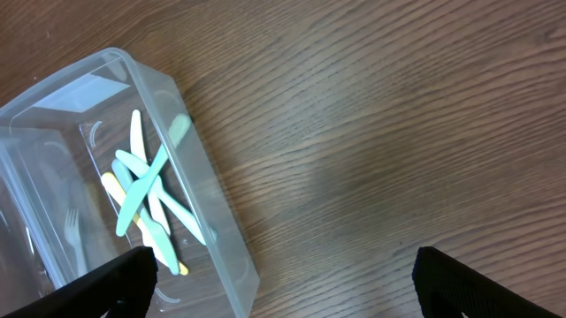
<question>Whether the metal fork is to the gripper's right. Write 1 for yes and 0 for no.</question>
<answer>0</answer>
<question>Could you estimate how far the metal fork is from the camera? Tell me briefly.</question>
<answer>That's 37.2 centimetres.</answer>
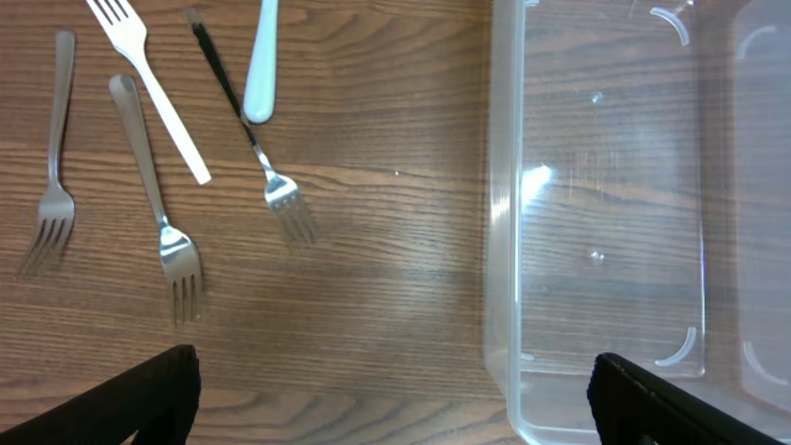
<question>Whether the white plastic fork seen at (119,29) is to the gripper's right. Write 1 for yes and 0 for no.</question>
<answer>0</answer>
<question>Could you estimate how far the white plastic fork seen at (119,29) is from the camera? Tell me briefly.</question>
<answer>That's 29.7 centimetres.</answer>
